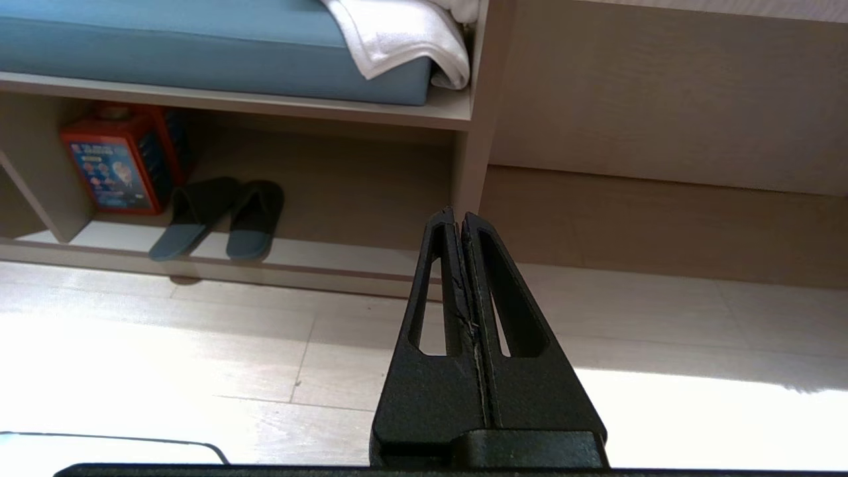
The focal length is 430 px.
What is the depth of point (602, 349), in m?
0.856
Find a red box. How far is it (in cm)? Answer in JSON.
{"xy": [166, 118], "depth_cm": 94.1}
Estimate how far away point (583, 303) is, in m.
0.933
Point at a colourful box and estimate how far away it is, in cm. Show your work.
Location: (116, 150)
Opposite edges: (103, 119), (138, 213)
Apparent size = √((138 - 103)² + (213 - 119)²) = 100 px
Real size ≈ 20.2 cm
Depth = focal length × real size / apparent size = 430 × 20.2 / 100 = 86.9 cm
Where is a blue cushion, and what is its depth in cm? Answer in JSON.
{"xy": [228, 45], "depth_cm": 60.3}
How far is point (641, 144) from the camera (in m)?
1.186
